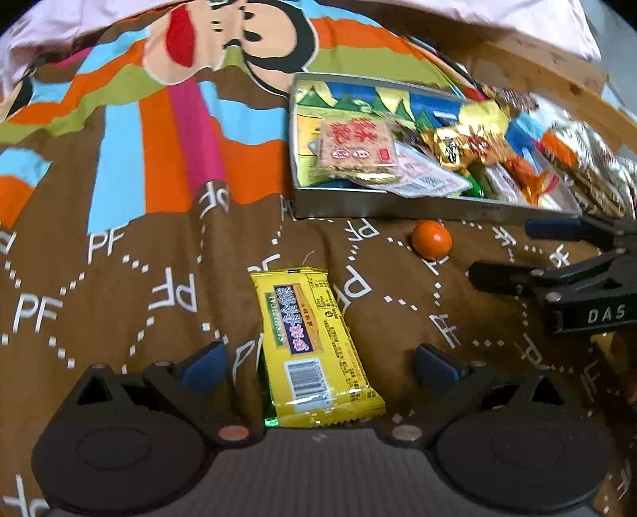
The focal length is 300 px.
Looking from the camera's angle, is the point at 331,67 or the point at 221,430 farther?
the point at 331,67

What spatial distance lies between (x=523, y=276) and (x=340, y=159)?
0.602 feet

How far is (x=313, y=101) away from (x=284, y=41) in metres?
0.134

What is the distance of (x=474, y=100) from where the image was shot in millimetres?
417

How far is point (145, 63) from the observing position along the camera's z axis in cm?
26.3

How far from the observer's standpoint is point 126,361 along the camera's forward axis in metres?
0.117

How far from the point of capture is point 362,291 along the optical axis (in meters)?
0.182

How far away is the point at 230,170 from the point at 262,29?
1.065ft

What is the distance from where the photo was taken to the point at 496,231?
0.844 feet

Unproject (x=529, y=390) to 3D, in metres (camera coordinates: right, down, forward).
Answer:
(0.060, 0.033, 0.065)

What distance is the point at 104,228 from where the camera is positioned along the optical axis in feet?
0.545

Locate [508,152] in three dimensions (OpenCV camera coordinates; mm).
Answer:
(209, -138, 260)

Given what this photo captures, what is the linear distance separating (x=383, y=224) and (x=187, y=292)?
0.169 meters

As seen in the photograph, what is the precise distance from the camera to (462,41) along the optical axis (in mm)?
534

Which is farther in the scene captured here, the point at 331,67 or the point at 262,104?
the point at 331,67

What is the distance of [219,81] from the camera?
0.842 feet

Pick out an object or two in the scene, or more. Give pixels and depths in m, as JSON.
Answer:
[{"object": "yellow bar", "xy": [314, 350], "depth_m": 0.147}]

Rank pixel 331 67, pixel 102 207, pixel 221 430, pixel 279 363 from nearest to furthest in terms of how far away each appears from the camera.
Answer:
pixel 221 430
pixel 279 363
pixel 102 207
pixel 331 67
